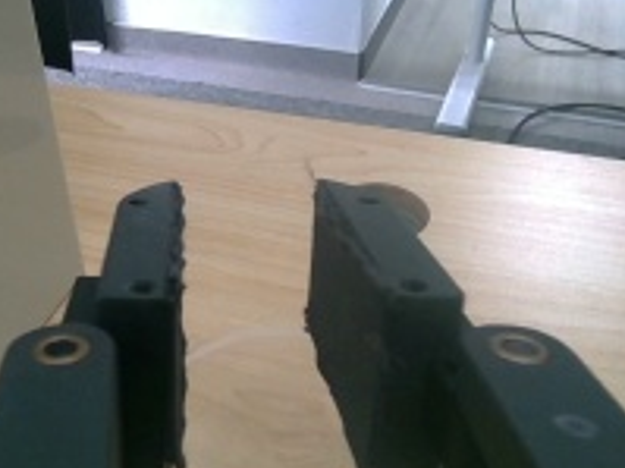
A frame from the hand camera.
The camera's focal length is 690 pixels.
distance the point at column 588, row 400 and the cup at pixel column 249, row 428
Answer in a sentence. I'd say 0.210 m.
From the camera, how far is the cup at pixel column 249, row 428? Tell me briefly. 0.264 m or so.
From the camera's point of view, is the point at column 7, row 422 or the point at column 541, row 208 farther away? Answer in a sentence. It would be the point at column 541, row 208.
How far is the point at column 416, row 205 from me, looking through this camera? Tell me briefly. Maybe 0.378 m.
Report the depth value at the point at column 560, row 58. Tell me briefly. 1.908 m, roughly.
distance camera the point at column 588, row 400
Tell me briefly. 0.069 m.
